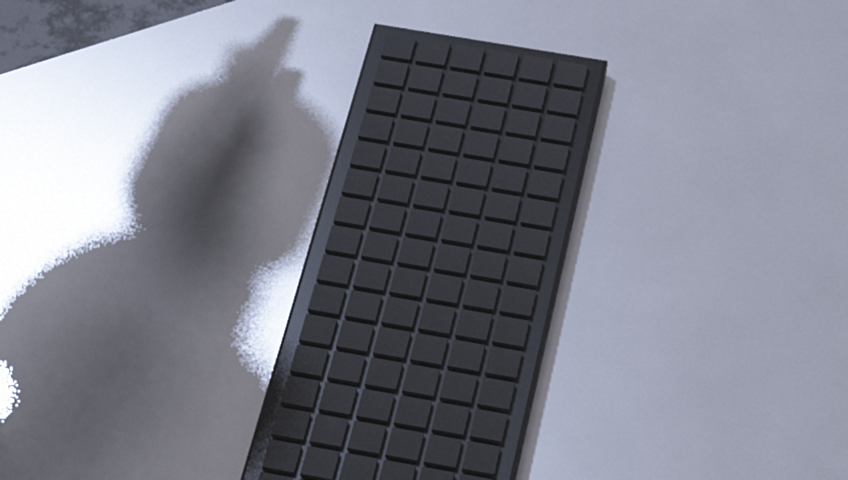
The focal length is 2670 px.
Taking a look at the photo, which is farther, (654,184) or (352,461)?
(654,184)

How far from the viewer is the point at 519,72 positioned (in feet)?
4.744

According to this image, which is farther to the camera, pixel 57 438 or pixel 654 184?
pixel 654 184

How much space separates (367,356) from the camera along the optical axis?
1.337 m

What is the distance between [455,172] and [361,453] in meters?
0.179

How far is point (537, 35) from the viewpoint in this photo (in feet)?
4.854

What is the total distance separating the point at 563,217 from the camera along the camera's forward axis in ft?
4.554

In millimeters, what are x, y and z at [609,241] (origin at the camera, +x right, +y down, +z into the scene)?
(97, 1, 1396)

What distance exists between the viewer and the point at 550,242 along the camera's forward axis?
137.9 cm

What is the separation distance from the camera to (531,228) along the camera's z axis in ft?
4.529

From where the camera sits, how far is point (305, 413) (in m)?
1.314

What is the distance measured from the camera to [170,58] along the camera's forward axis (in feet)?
4.824

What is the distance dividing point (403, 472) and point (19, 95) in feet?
1.072

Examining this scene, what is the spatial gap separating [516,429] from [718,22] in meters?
0.299

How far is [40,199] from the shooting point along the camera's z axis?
141.3 centimetres

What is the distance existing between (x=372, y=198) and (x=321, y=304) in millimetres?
74

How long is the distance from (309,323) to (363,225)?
0.067 metres

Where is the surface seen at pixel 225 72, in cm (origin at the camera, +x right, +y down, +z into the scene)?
(-10.9, -9.2, 146.4)

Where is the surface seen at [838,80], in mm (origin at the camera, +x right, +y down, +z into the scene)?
(227, -87, 1460)

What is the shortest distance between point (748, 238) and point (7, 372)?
1.276 ft
